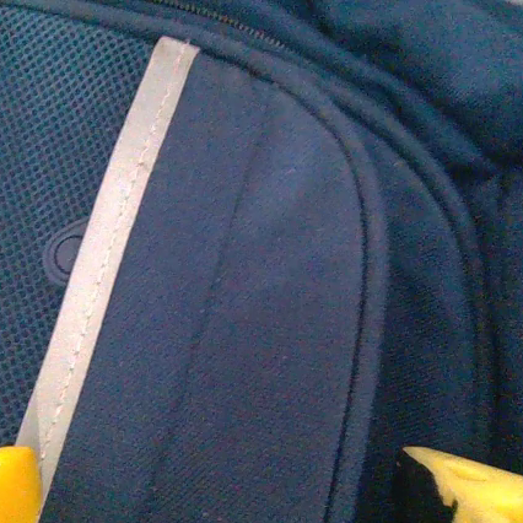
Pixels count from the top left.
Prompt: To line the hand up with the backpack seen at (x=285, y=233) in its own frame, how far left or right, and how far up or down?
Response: 0.6 in right, 1.6 in up.

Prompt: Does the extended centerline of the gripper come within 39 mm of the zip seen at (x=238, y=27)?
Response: No.

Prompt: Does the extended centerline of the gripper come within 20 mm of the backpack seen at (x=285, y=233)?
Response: No.

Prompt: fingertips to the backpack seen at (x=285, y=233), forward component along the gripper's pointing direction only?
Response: 0.9 in forward.

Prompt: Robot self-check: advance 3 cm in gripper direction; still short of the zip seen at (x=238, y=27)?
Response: Yes.

